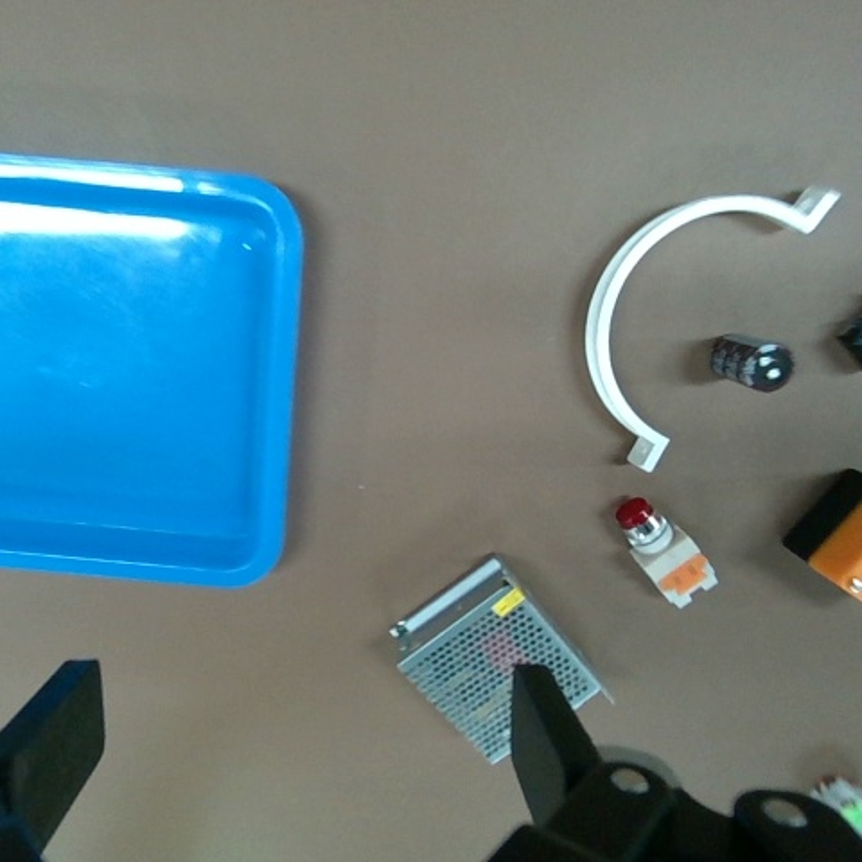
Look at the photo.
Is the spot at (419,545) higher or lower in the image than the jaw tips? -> higher
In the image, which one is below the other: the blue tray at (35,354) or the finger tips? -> the finger tips
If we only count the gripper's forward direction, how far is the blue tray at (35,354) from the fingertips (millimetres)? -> roughly 304 mm
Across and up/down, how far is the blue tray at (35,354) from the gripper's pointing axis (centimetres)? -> 19.9 cm to the left, 9.2 cm up
